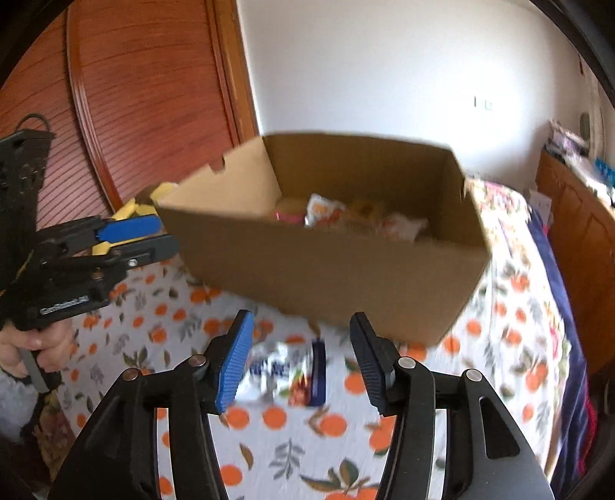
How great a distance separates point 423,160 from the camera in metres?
0.28

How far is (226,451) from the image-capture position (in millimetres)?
140

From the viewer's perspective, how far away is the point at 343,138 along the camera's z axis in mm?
315

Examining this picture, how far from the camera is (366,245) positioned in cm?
13.8

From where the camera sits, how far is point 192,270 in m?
0.28

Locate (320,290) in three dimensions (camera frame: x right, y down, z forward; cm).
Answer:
(1.6, 2.9, 18.9)

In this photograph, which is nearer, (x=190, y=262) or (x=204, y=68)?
(x=190, y=262)

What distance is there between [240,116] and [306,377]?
2.09 meters

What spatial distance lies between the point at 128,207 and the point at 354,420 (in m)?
0.75

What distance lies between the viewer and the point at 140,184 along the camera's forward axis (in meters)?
0.68

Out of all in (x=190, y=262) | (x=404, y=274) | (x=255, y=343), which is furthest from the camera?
(x=190, y=262)

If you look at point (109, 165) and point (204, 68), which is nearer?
point (109, 165)

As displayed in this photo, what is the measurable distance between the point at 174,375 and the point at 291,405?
0.470ft

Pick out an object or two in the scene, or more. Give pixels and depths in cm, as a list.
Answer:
- wooden wardrobe [145,96]: 57.5 cm
- open cardboard box [346,269]: 16.0 cm

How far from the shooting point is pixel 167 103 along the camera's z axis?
2.205ft

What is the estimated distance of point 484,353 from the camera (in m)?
0.17

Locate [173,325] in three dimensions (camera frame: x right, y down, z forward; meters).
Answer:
(-0.152, 0.085, 0.245)

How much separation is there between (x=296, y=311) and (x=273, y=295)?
2.8 cm
